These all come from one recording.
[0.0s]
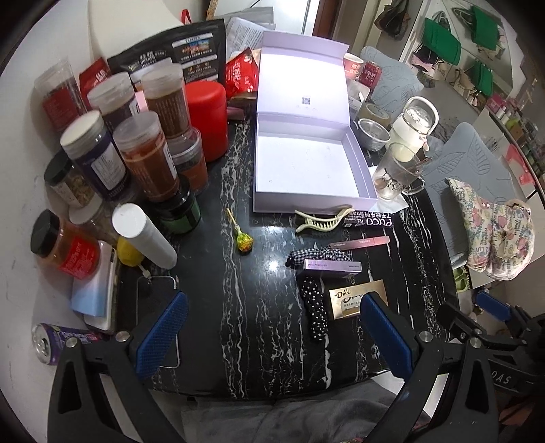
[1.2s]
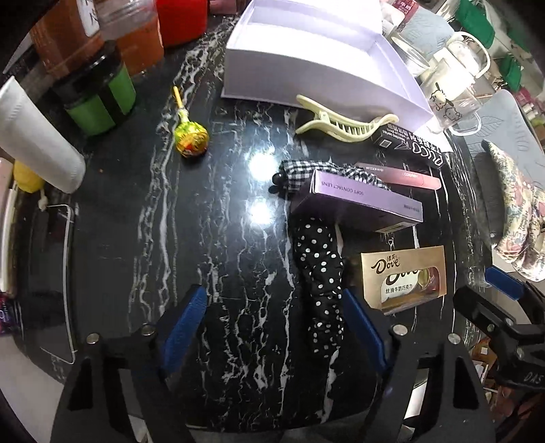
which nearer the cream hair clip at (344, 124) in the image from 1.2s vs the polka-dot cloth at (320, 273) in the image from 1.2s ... polka-dot cloth
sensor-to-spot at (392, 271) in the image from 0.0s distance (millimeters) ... 343
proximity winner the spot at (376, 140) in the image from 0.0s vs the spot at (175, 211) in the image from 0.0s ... spot at (175, 211) in the image from 0.0s
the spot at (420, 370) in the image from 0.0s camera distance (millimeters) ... 45
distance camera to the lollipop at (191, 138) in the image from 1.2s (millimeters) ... 132
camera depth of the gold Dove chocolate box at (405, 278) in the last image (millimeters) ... 122
